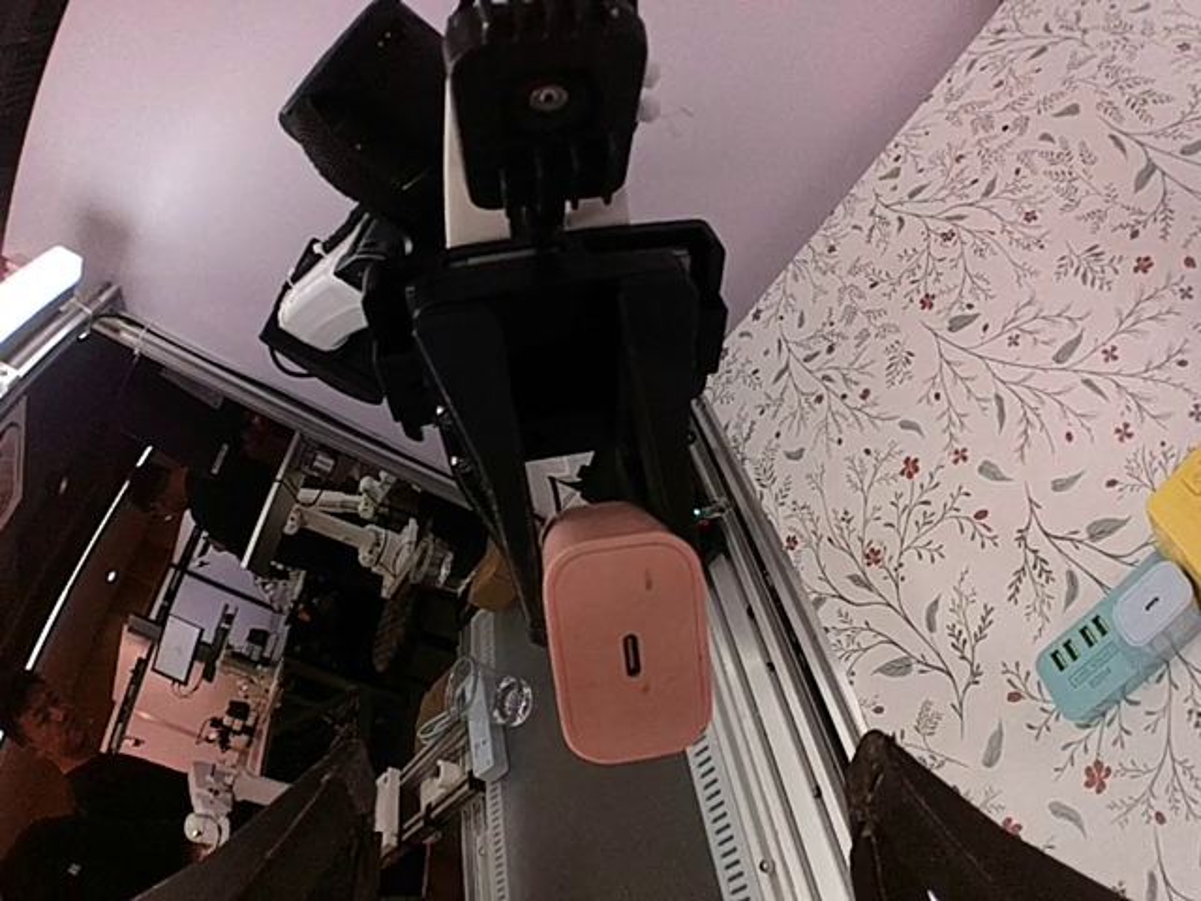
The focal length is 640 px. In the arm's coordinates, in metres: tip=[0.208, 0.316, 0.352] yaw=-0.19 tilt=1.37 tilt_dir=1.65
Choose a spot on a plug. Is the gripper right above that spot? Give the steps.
Plug: pixel (625, 635)
Where the gripper would land: (1104, 807)
Gap right in the picture ≈ 0.007 m (as if seen from straight overhead; perspective puts the point's pixel left of the landing spot)
Gap up in the picture ≈ 0.024 m
Picture right, in the arm's axes = (cos(yaw), sin(yaw)) = (cos(-0.19), sin(-0.19)) = (0.982, -0.189)
Picture up, in the arm's axes = (-sin(yaw), cos(yaw)) = (0.189, 0.982)
Move = gap right × picture right + gap up × picture up = 0.007 × (0.982, -0.189) + 0.024 × (0.189, 0.982) = (0.011, 0.022) m
Target = tip + move = (0.208, 0.316) + (0.011, 0.022) = (0.219, 0.338) m
Distance to move = √(0.011² + 0.022²) = 0.025 m
Lined up (within 0.02 m)? 0.025 ≥ 0.02, so no
